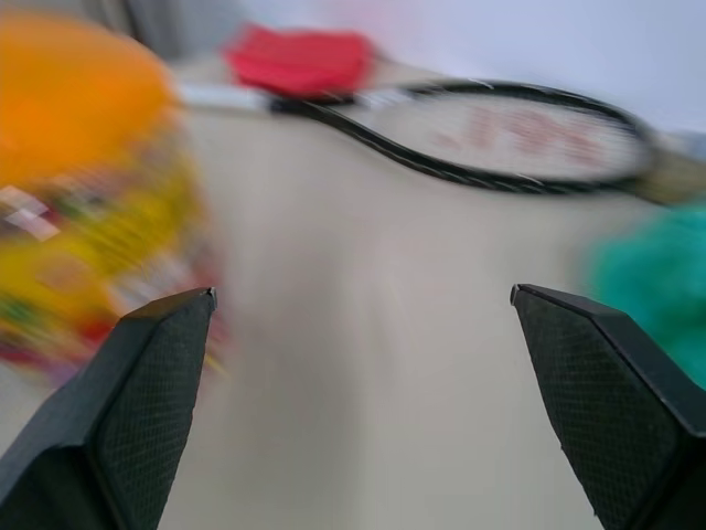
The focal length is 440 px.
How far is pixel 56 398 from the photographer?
6.0 cm

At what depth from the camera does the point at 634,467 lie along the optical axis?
0.204 feet

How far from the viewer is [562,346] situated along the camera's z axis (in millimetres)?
82

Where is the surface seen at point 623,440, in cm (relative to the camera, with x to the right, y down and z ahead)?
(4.2, 2.7, 6.4)

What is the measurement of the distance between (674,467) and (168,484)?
0.08 metres

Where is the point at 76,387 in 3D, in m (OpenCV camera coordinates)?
(-0.038, 0.018, 0.061)

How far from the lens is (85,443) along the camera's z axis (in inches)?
2.12

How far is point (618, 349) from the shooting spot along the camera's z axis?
67mm

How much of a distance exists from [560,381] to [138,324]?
0.256ft

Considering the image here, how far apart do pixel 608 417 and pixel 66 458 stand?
78 millimetres

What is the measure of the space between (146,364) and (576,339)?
0.07 meters

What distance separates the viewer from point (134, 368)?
0.210ft

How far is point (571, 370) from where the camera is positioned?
0.255 ft

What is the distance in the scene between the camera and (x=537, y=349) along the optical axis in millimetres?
92

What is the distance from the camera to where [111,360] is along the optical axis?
65 mm

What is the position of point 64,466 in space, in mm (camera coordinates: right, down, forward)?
(-35, 26, 54)
